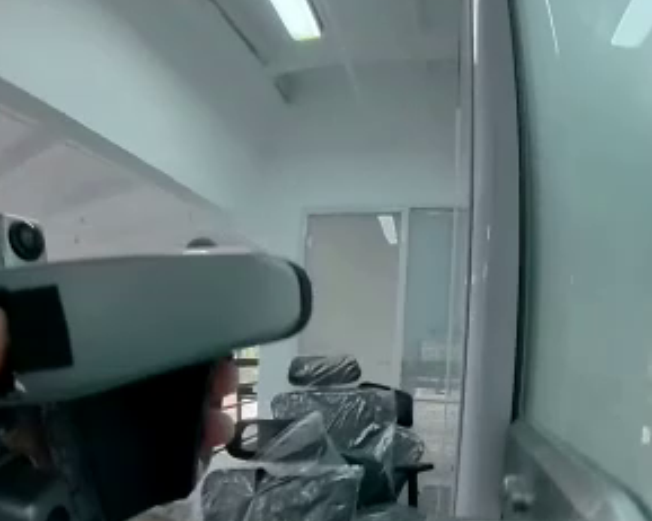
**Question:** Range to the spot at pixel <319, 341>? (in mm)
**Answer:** I'd estimate 3197 mm.

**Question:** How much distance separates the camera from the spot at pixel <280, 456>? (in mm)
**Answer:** Roughly 1031 mm.

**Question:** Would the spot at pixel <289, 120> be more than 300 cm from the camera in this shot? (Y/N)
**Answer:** Y

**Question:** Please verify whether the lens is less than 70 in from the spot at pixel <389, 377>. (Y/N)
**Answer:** N

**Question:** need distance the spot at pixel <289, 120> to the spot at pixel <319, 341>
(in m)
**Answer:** 2.357 m or so.

